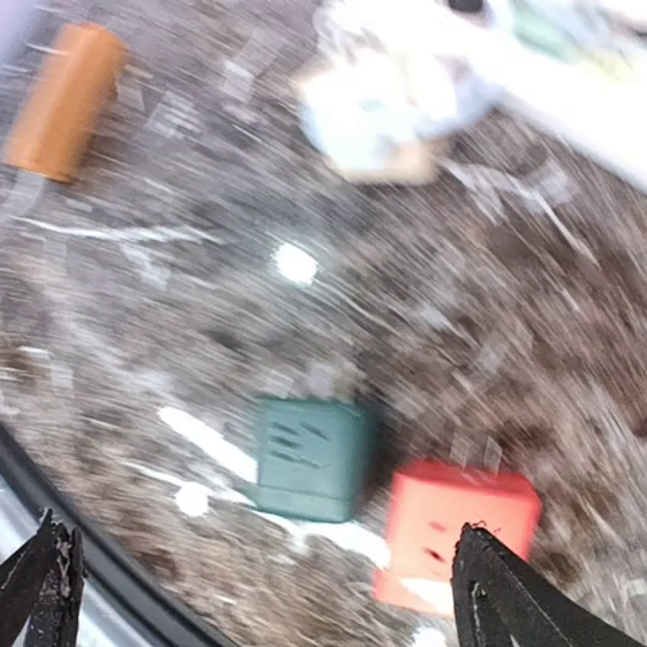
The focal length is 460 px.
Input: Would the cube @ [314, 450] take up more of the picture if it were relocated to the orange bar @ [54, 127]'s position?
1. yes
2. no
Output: 2. no
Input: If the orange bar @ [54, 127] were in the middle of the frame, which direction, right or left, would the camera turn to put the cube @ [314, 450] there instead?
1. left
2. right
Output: 2. right
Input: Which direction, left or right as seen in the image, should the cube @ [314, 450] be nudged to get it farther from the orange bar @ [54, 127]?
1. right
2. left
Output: 1. right
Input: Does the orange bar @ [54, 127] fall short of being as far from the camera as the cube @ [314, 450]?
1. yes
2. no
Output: 2. no
